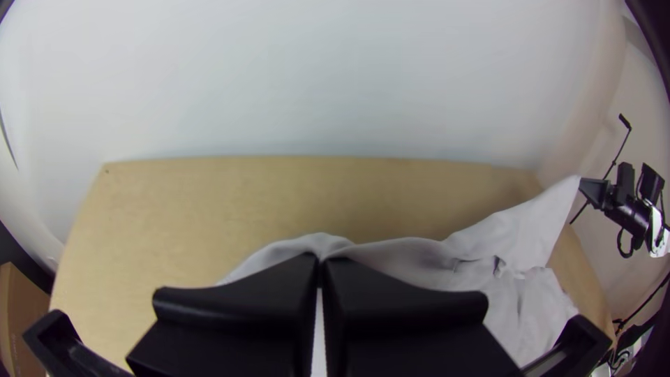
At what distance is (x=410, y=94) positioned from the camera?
404 millimetres

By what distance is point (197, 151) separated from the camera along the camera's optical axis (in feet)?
1.276

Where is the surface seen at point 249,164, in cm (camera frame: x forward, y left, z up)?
(39.2, 11.8, 4.5)

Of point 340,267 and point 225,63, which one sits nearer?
point 340,267

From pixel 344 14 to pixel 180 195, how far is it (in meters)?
0.360

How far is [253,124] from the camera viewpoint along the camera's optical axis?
15.11 inches

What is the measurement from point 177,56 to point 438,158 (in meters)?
0.586

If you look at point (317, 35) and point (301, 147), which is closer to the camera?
point (317, 35)

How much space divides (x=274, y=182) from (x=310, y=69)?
18.6 centimetres

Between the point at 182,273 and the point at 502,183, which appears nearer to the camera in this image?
the point at 182,273

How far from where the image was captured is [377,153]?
0.494 metres

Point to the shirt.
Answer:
(419,255)

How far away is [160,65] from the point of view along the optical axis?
26.1cm

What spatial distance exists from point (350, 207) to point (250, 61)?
26.5 centimetres

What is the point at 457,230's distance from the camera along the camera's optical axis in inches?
14.25

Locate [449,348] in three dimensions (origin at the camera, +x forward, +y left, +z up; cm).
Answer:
(3.4, -2.4, -3.0)

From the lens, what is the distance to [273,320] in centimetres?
3.8

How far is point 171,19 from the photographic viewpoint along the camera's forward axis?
0.216 m
